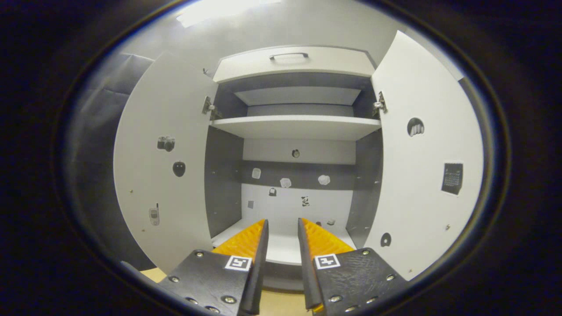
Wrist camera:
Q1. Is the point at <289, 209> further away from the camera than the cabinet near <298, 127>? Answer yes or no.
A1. yes

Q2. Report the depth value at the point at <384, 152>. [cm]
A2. 26 cm

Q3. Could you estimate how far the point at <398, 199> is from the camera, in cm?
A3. 19 cm

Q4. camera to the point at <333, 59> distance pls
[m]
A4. 0.28 m

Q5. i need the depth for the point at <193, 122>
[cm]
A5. 30 cm

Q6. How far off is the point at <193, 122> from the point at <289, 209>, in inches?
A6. 21 in

